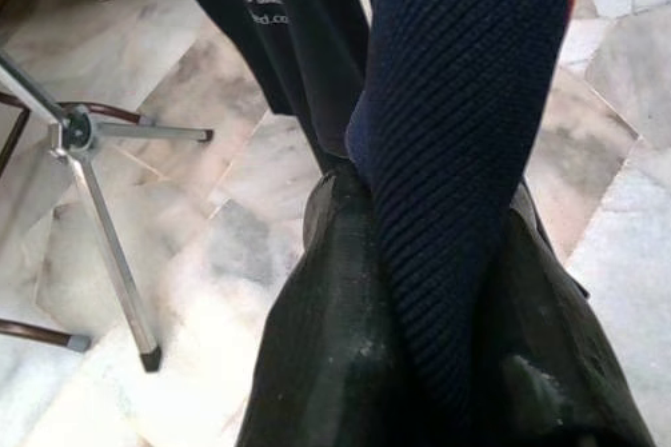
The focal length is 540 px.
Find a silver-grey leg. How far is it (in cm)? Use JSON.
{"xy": [82, 168], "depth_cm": 72.4}
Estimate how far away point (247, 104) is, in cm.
109.8
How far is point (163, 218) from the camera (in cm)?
96.3
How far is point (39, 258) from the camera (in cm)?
96.2
